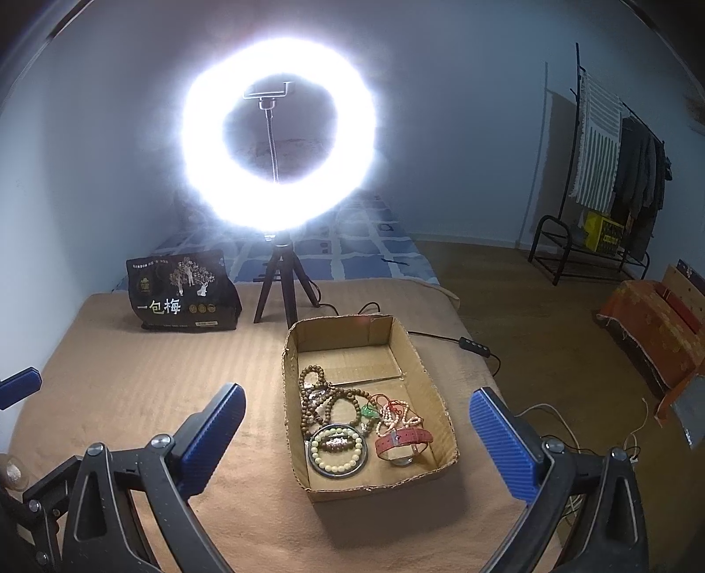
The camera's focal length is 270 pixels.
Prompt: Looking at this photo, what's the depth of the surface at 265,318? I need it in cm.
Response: 51.3

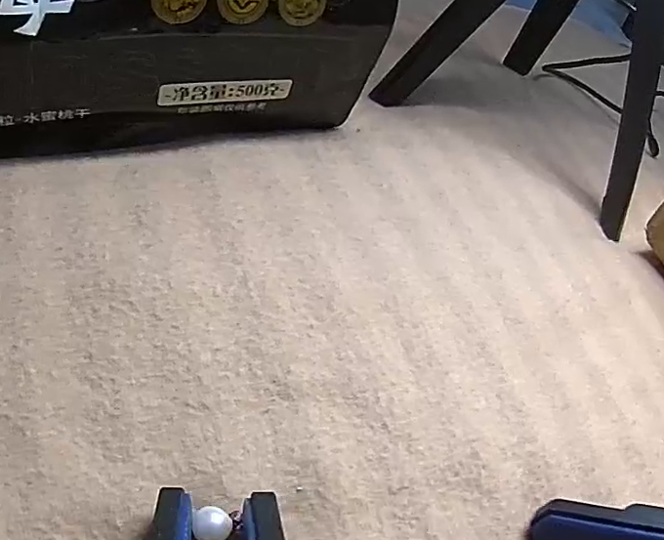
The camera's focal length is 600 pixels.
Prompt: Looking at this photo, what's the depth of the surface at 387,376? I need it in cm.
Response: 15.7

